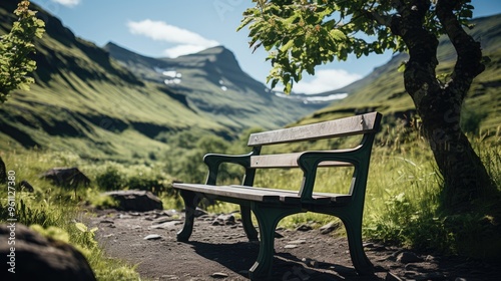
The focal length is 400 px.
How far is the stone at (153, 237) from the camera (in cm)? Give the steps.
Edge pixels: (143, 237), (162, 237)
Real size ≈ 26.2 cm
Size in the image = 162 - 143 = 19 px
Distance = focal length × real size / size in the image = 400 × 26.2 / 19 = 551.6 cm
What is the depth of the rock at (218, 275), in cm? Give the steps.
Edge pixels: (210, 274), (228, 276)
Real size ≈ 17.0 cm
Size in the image = √((228 - 210)² + (276 - 274)²) = 18 px
Distance = focal length × real size / size in the image = 400 × 17.0 / 18 = 377.8 cm
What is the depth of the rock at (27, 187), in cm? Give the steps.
Edge pixels: (18, 185), (34, 189)
Real size ≈ 30.0 cm
Size in the image = √((34 - 18)² + (189 - 185)²) = 16 px
Distance = focal length × real size / size in the image = 400 × 30.0 / 16 = 750.0 cm
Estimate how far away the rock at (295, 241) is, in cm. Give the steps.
Edge pixels: (287, 242), (306, 241)
Real size ≈ 23.8 cm
Size in the image = √((306 - 287)² + (242 - 241)²) = 19 px
Distance = focal length × real size / size in the image = 400 × 23.8 / 19 = 501.1 cm
